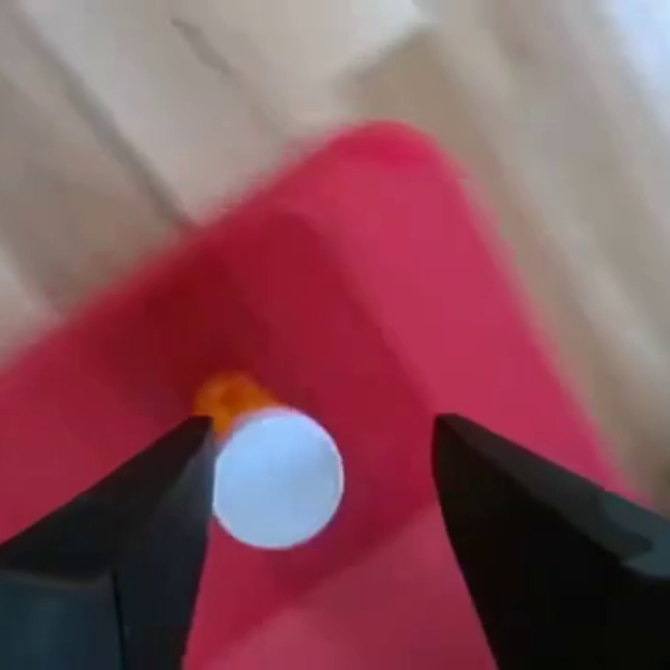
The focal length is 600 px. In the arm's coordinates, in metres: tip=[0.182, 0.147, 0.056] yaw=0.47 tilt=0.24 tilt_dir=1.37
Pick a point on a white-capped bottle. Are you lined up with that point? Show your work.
White-capped bottle: at (276, 477)
Going straight down, the gripper lands at: (333, 437)
Error right in the picture: about -0.011 m
Error up in the picture: about -0.006 m
Picture right, in the arm's axes = (cos(yaw), sin(yaw)) = (cos(0.47), sin(0.47)) = (0.892, 0.453)
Picture up, in the arm's axes = (-sin(yaw), cos(yaw)) = (-0.453, 0.892)
Move = error right * picture right + error up * picture up = -0.011 * (0.892, 0.453) + (-0.006) * (-0.453, 0.892) = (-0.007, -0.010) m
New position = tip + move = (0.182, 0.147) + (-0.007, -0.010) = (0.175, 0.137) m
Distance to move = sqrt((-0.007)^2 + (-0.010)^2) = 0.012 m
Lined up (within 0.02 m)? 0.012 < 0.02, so yes
